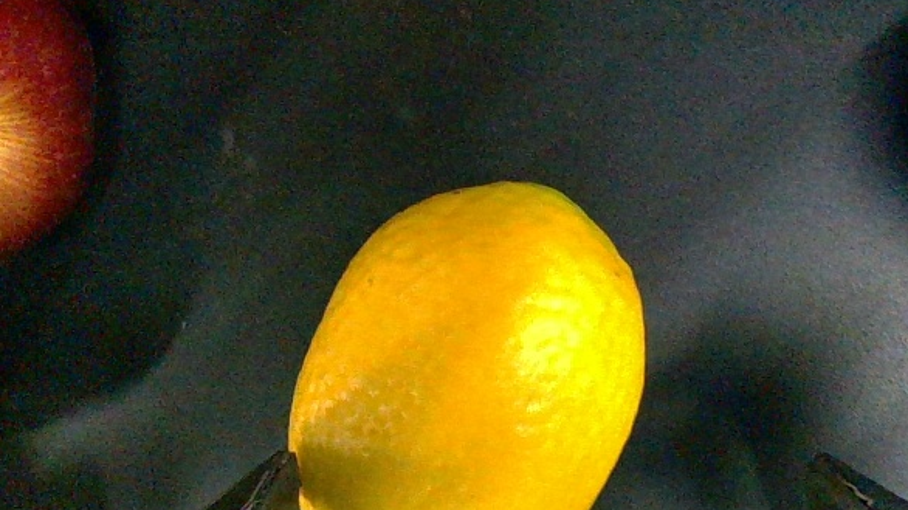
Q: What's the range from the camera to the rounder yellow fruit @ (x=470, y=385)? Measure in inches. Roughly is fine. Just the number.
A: 3
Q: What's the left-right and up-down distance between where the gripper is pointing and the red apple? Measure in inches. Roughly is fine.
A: left 4; up 2
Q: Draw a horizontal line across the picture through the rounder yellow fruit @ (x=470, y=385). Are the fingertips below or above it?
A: below
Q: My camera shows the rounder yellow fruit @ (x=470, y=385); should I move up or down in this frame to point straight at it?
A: up
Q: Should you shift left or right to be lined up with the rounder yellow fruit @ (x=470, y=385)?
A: left
